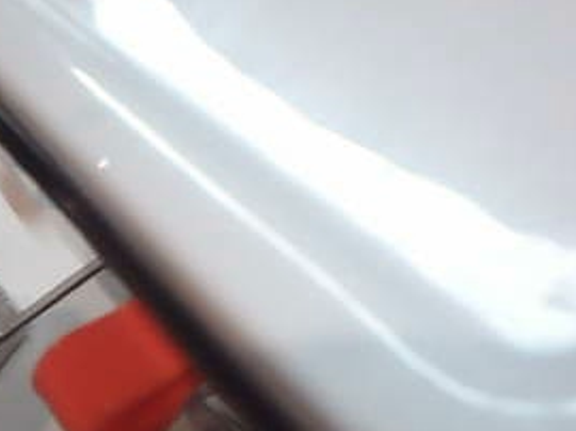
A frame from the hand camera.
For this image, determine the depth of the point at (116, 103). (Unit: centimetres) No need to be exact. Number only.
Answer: 9
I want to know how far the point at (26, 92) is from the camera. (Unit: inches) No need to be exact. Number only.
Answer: 4
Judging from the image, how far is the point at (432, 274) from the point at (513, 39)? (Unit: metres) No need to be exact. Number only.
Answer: 0.03
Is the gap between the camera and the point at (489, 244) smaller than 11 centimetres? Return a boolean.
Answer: true
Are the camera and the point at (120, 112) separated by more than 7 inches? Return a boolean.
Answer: false
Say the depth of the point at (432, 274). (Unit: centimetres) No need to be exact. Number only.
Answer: 7
